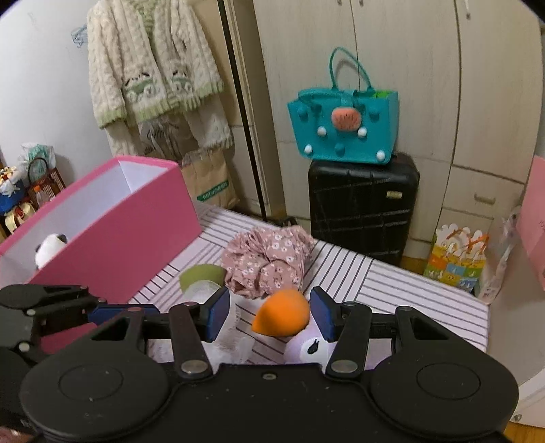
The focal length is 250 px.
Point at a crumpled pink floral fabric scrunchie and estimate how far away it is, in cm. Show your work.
Location: (268, 260)
Edge pixels: (224, 269), (312, 250)
Size in the image = √((312 - 224)² + (269 - 250)²) = 90 px
Physical size ≈ 9.4 cm
Distance = focal length · physical size / size in the image = 250 · 9.4 / 90 = 26.1 cm
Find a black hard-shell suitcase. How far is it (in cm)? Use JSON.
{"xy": [363, 208], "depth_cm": 74.5}
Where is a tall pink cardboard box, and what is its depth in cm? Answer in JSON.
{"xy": [112, 234], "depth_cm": 23.3}
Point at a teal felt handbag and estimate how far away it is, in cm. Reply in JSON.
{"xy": [344, 127], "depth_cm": 63.0}
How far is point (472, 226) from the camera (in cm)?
78.6
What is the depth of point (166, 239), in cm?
30.0
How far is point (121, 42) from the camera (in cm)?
60.4
